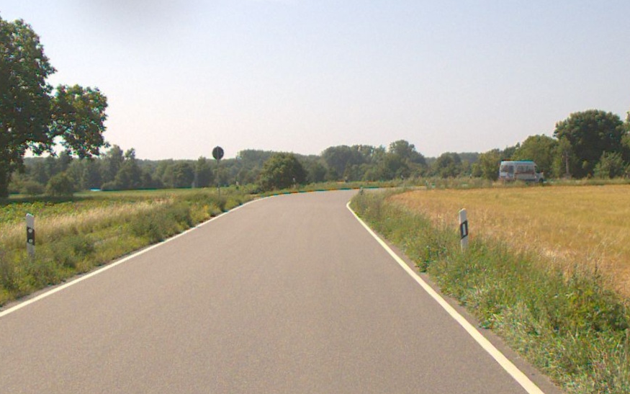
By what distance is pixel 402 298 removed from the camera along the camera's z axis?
15256 mm

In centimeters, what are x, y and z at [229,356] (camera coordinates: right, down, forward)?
(-75, 134, 1028)

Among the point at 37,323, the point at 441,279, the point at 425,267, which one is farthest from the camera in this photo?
the point at 425,267

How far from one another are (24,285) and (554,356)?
9164 mm

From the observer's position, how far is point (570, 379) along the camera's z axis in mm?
9039

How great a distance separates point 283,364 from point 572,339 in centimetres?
240

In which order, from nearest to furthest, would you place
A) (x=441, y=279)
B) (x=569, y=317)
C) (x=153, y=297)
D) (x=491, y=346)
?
(x=569, y=317) < (x=491, y=346) < (x=153, y=297) < (x=441, y=279)

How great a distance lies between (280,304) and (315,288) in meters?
2.24

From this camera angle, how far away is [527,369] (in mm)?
9625

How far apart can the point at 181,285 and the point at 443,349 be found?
7.34 meters

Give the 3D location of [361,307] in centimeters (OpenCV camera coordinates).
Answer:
(58, 129, 1423)

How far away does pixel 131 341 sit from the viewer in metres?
11.4

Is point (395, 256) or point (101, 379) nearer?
point (101, 379)

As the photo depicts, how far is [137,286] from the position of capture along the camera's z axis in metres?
17.4

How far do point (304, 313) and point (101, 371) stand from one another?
13.7 ft

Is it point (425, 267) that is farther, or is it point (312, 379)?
point (425, 267)

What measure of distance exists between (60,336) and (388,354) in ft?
11.6

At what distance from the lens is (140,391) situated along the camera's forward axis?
863cm

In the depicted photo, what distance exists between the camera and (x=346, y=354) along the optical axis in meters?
10.4

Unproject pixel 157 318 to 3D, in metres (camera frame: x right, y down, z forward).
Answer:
(-1.80, 1.32, 13.35)

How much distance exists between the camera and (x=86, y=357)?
10.4 metres

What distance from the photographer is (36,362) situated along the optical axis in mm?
10266

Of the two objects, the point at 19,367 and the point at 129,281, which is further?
the point at 129,281
